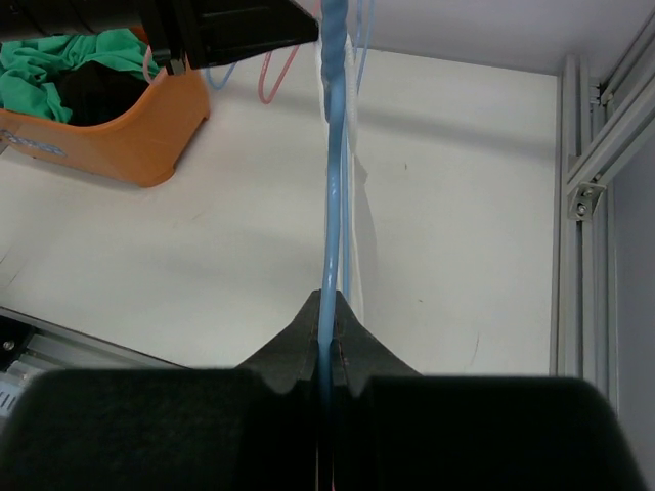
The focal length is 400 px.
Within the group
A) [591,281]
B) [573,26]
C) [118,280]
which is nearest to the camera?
[591,281]

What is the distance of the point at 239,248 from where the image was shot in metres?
0.634

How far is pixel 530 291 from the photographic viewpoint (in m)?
0.573

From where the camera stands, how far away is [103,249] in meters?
0.650

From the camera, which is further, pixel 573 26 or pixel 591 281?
pixel 573 26

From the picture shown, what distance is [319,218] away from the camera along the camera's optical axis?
650 millimetres

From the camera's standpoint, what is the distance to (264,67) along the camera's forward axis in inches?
32.03

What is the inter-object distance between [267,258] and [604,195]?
1.700ft

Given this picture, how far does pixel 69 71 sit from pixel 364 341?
769mm

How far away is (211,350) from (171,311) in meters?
0.090

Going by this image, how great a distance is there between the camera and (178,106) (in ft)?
2.145

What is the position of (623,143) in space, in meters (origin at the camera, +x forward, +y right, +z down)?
(0.492, 0.368, -0.133)

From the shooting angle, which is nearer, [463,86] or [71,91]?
[71,91]

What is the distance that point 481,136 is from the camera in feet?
2.320

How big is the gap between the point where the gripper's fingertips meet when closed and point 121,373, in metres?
0.116

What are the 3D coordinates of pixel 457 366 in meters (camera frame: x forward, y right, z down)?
(0.531, 0.173, 0.155)

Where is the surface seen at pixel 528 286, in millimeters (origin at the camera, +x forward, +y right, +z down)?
(576, 290, 53)

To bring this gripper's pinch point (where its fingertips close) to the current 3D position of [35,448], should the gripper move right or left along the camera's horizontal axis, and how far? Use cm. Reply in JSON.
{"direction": "left", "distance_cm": 2.1}

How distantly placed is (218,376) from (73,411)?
0.038 ft

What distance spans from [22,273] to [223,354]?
375 mm

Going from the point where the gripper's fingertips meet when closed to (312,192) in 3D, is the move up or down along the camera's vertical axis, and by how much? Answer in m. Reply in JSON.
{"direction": "up", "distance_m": 0.115}

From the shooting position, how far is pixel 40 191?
71.6cm

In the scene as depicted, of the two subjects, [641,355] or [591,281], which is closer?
[641,355]

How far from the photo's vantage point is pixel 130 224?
0.669 m

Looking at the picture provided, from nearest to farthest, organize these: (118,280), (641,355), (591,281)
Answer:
(641,355) < (591,281) < (118,280)

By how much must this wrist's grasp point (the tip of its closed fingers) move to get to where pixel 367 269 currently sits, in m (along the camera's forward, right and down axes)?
(0.454, 0.061, 0.011)

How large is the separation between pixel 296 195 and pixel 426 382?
65.1 centimetres
